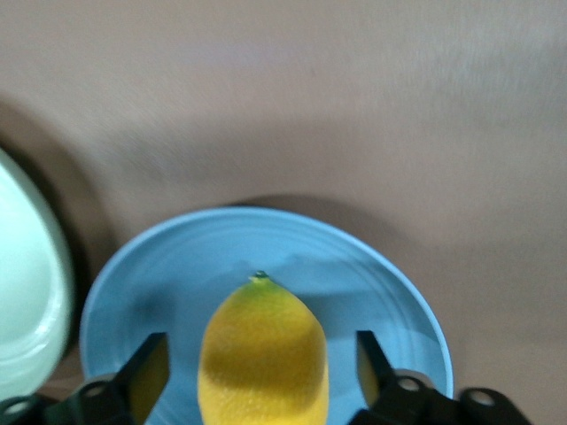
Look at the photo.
> How far are the gripper fingertips from the lemon?
About 23 mm.
> Relative to my fingertips, how far to the side is the blue plate at (166, 282)?
56 mm to the left or so.
> Hand frame: the blue plate at (166, 282)'s up/down offset from the tool axis?
Jog 18 mm up.
> How far does the hand have to reach forward to get level with the blue plate at (166, 282)?
30 mm forward.
